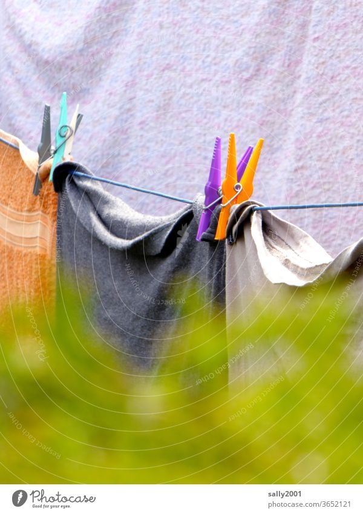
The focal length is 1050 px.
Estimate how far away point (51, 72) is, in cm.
106.9
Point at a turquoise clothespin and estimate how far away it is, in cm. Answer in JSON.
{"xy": [60, 135], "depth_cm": 86.7}
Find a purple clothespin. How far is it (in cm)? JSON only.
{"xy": [211, 189], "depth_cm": 74.2}
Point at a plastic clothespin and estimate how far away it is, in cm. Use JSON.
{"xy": [227, 189], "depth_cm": 74.3}
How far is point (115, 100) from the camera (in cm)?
102.8
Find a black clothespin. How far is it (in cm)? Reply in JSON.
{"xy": [47, 146], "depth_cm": 89.1}
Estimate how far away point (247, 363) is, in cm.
68.7
